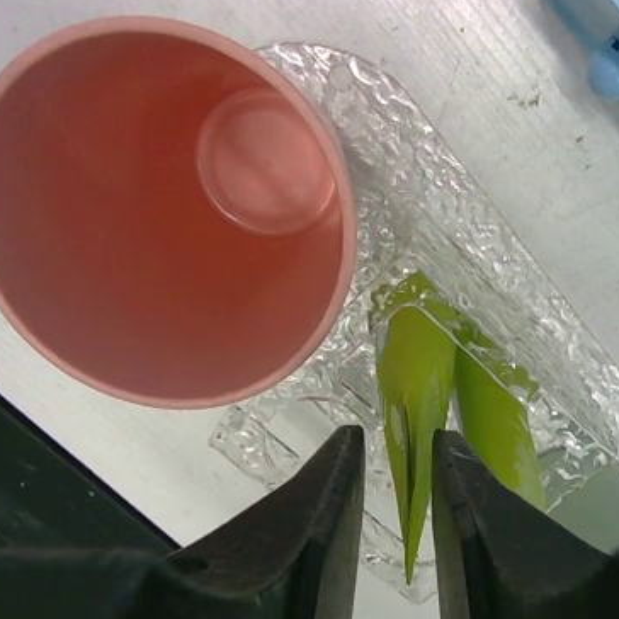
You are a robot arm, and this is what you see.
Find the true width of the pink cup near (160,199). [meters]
Best guess: 0.086 m.
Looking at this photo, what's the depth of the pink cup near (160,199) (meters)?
That's 0.233 m.
